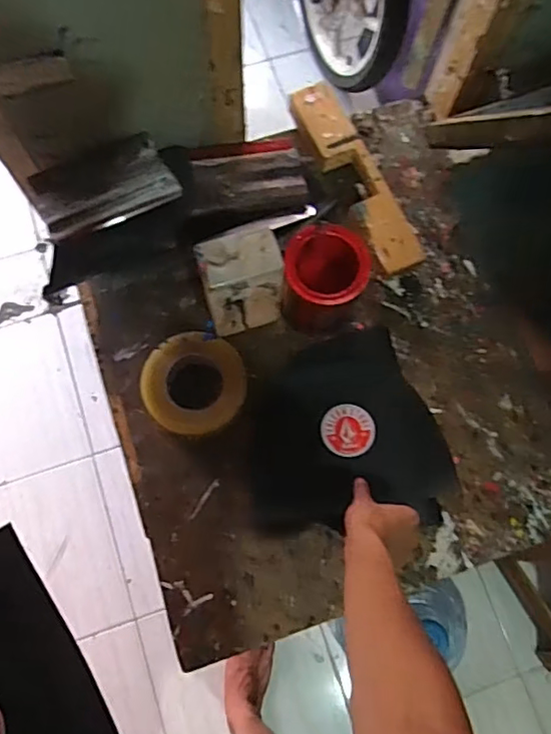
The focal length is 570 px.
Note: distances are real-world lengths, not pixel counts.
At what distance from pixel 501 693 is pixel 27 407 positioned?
4.417ft

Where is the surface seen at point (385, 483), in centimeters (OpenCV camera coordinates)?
(15.4, 16.3, 80.8)

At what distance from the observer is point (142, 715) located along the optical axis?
4.284 feet

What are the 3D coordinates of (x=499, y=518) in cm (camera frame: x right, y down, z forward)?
(31.3, 21.1, 80.4)

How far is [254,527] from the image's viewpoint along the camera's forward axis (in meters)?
0.79

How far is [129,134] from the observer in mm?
821

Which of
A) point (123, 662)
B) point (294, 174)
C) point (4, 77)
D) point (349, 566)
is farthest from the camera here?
point (123, 662)

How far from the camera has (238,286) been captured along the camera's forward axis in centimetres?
68.0

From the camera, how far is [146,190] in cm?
81.8

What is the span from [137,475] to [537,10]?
93.0 centimetres

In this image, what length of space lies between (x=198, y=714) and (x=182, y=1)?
1.37 meters

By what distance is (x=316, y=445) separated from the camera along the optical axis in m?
0.82

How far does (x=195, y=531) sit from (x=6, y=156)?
0.57 metres

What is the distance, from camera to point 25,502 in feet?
4.64

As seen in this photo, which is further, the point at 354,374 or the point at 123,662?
the point at 123,662

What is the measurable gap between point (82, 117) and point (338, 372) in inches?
19.58

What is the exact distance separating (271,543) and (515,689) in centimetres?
92.9

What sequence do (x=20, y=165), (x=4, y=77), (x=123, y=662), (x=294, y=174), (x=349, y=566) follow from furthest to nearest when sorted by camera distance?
(x=123, y=662)
(x=294, y=174)
(x=20, y=165)
(x=4, y=77)
(x=349, y=566)

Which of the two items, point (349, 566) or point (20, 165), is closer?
point (349, 566)

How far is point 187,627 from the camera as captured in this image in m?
0.76

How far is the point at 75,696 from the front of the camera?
0.51 meters

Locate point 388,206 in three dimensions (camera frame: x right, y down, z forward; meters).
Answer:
(0.170, -0.241, 0.865)

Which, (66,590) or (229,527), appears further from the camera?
(66,590)
